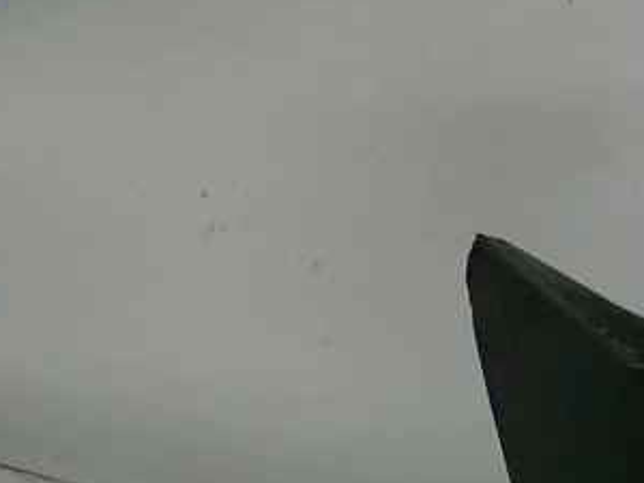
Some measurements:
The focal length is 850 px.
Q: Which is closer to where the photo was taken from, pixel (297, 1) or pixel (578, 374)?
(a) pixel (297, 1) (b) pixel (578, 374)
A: (b)
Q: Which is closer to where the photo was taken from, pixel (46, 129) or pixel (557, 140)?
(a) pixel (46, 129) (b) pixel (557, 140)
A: (b)
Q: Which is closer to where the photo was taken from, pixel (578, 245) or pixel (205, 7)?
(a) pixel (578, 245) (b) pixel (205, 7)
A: (a)
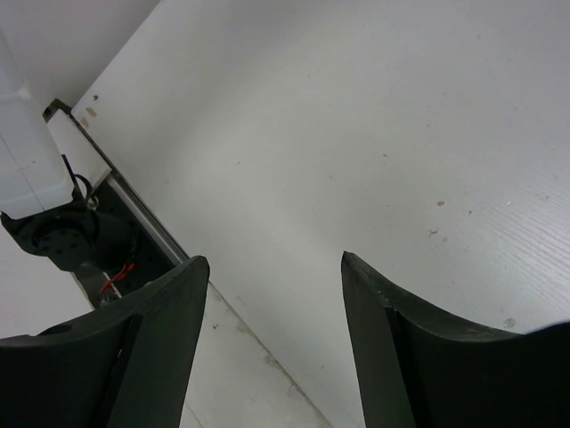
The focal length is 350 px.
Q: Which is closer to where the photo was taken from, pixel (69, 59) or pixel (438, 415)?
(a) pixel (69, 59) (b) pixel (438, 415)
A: (b)
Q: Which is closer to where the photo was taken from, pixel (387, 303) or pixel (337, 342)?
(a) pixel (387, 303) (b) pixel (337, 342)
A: (a)
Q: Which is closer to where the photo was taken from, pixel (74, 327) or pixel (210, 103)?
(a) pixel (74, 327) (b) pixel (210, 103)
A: (a)
